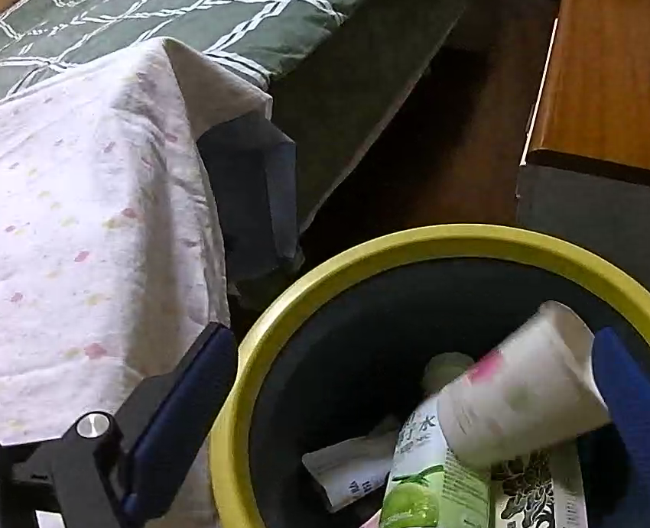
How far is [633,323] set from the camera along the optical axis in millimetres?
205

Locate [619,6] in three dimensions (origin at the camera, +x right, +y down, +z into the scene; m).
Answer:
(0.598, -0.531, 0.728)

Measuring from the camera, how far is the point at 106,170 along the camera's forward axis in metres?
0.27

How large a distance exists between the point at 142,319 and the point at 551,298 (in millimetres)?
219

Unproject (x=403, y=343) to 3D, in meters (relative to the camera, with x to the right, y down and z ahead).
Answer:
(0.048, 0.051, 0.292)

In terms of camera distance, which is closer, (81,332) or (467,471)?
(81,332)

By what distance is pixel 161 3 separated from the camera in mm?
1171

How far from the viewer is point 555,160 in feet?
1.55

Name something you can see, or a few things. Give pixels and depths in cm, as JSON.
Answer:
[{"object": "bin", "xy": [295, 336], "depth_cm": 25.1}]

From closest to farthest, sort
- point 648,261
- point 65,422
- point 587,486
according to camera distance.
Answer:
1. point 65,422
2. point 587,486
3. point 648,261

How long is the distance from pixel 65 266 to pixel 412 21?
48.38 inches

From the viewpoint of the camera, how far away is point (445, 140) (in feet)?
4.92

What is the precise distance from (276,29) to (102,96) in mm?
555

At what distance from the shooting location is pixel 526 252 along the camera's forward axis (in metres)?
0.24

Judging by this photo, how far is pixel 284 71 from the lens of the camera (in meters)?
0.76

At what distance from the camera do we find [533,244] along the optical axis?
0.24m

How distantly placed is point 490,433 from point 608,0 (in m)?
0.98

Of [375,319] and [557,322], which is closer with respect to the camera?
[557,322]
